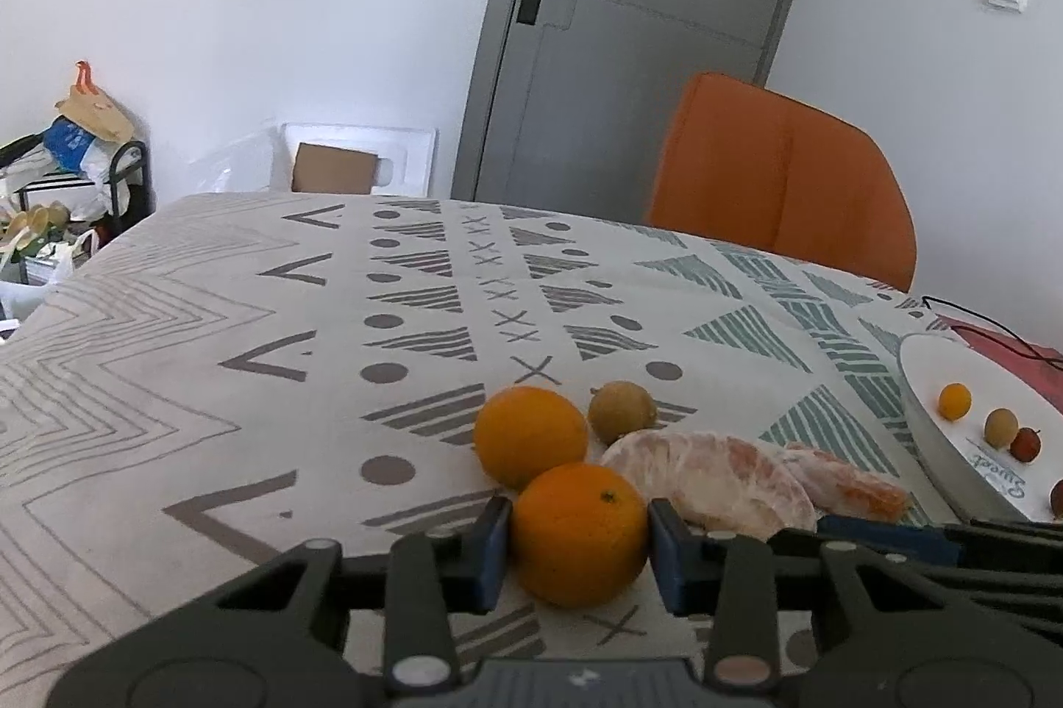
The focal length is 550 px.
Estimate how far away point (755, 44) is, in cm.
142.4
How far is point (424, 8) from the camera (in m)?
1.186
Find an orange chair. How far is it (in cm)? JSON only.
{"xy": [780, 185], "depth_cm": 72.9}
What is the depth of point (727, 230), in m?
0.682
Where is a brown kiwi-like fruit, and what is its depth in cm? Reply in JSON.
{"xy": [622, 411], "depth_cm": 20.7}
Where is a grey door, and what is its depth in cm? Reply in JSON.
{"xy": [626, 38], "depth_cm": 135.2}
